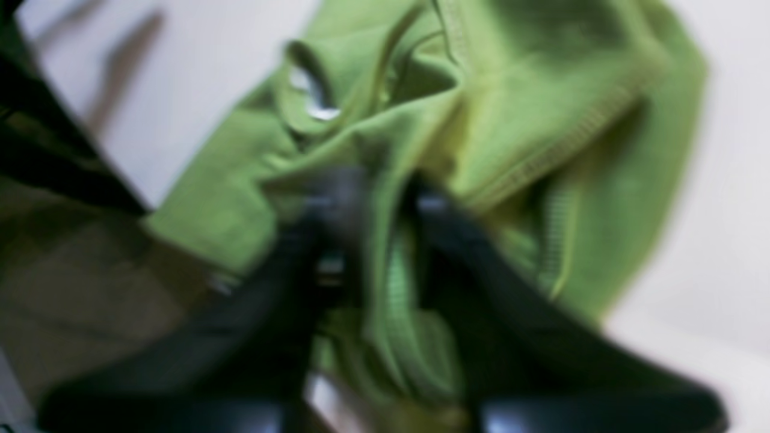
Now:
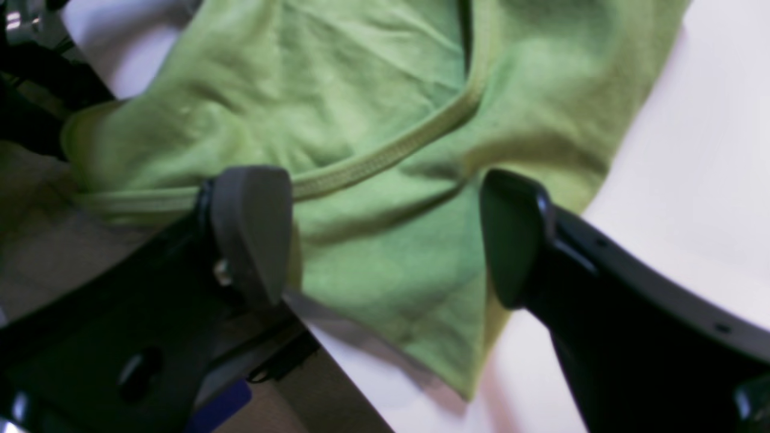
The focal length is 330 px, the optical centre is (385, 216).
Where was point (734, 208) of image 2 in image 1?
[683, 281]
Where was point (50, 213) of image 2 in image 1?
[42, 242]
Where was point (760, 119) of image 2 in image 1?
[702, 201]
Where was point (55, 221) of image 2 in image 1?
[47, 250]
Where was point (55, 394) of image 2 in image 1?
on the gripper
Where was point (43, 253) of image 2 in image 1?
[33, 283]
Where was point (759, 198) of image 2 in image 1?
[704, 271]
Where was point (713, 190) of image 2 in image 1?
[664, 264]
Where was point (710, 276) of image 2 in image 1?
[664, 342]
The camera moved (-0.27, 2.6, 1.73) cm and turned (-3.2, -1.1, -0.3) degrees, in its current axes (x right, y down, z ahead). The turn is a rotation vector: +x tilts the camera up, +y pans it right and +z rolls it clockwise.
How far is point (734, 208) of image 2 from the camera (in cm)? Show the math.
Same point in image 1: (683, 281)
Lens distortion: small
Without the rotation = (683, 281) rotated by (3.2, 1.1, 0.3) degrees = (691, 265)
Parallax in y = 265 - 208 = 57 px
Pixels from centre = 265 - 216 = 49 px
Depth = (focal length · move down - pixels from centre · move ahead) / parallax = (330 · 2.6 - 49 · 1.73) / 57 = (858 - 84.77) / 57 = 773.23 / 57 = 13.6 cm
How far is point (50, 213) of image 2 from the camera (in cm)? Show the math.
Same point in image 1: (42, 242)
Lens distortion: small
Without the rotation = (42, 242) rotated by (3.2, 1.1, 0.3) degrees = (56, 221)
Parallax in y = 221 - 213 = 8 px, too small to triangulate
Depth by eye ≈ 94.7 cm
